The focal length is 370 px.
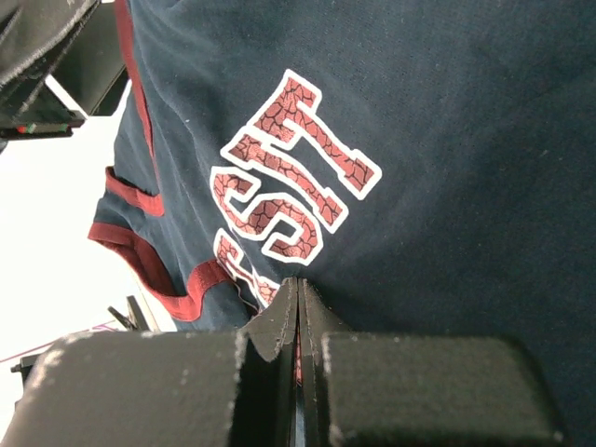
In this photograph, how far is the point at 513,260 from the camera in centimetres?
8.7

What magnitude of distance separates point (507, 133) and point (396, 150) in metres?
0.03

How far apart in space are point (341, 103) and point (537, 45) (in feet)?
0.18

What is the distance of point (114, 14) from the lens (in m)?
0.21

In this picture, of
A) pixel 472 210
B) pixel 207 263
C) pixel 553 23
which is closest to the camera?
pixel 553 23

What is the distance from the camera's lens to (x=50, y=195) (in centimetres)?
61.9

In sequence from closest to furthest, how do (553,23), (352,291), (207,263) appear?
1. (553,23)
2. (352,291)
3. (207,263)

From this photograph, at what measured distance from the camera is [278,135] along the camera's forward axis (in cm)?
14.2

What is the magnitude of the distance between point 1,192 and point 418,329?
698mm

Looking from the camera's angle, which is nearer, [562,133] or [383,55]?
[562,133]

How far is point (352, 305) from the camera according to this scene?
13.1 centimetres

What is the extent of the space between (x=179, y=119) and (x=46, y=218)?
59.4 cm

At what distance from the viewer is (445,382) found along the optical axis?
2.8cm

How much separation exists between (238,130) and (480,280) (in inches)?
4.45

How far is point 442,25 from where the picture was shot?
8.6cm

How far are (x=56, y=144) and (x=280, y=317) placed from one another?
0.62 meters

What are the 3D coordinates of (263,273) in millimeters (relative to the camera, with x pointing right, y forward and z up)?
(-18, 166, -21)

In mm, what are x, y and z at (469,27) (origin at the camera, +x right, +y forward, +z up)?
(38, 81, 45)

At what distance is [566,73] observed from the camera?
72 mm

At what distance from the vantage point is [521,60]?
0.08 m

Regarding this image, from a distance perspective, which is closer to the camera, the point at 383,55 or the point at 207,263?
the point at 383,55

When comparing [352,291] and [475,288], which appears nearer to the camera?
[475,288]

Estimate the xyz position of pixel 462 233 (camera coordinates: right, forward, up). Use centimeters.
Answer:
(4.2, 9.4, -0.2)
